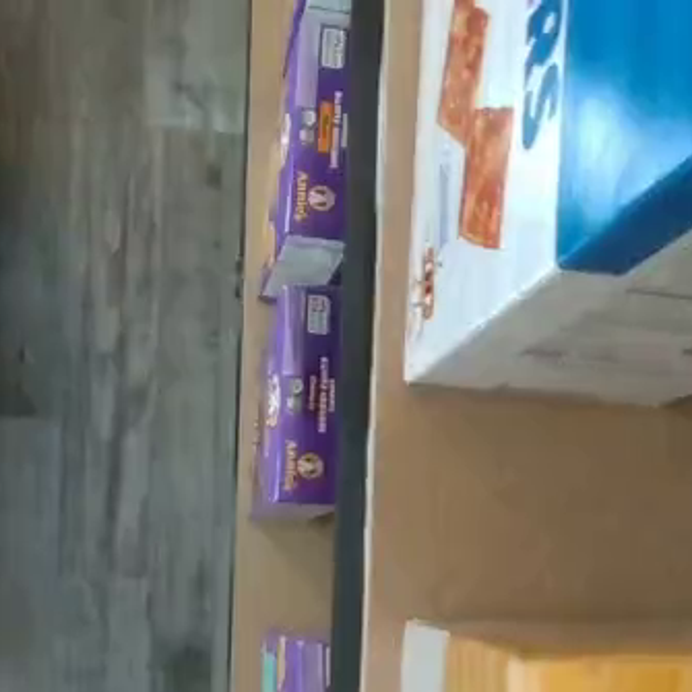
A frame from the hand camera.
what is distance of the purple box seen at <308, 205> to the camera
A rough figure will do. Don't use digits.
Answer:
Seventy-nine centimetres.
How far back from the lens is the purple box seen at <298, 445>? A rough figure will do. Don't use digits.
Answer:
Seventy-eight centimetres.
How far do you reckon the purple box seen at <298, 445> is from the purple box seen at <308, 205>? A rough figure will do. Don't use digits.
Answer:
Fifteen centimetres.
